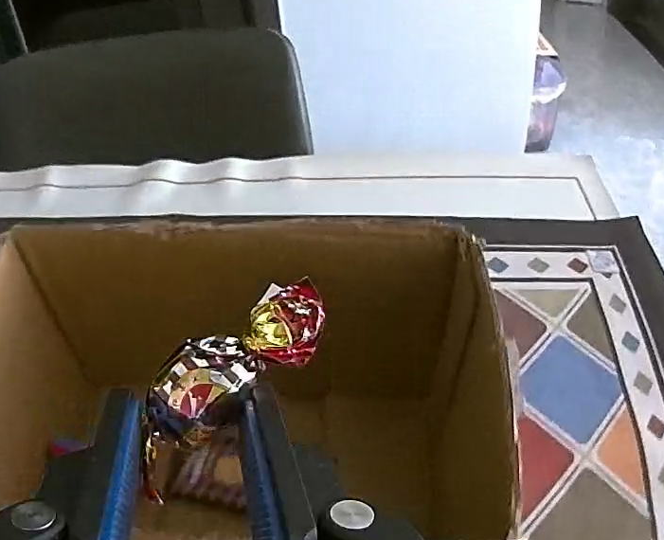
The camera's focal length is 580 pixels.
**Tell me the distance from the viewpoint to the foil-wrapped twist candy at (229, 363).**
It's about 0.111 m away.

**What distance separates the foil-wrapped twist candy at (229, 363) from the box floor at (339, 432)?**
It's about 0.248 m.

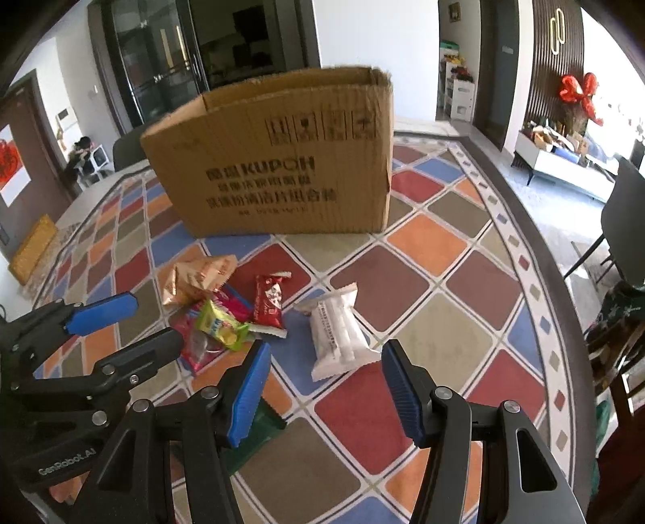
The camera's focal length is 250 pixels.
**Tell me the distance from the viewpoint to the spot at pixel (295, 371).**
It's about 0.174 m away.

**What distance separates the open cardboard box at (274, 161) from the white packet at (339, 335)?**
It's about 0.145 m.

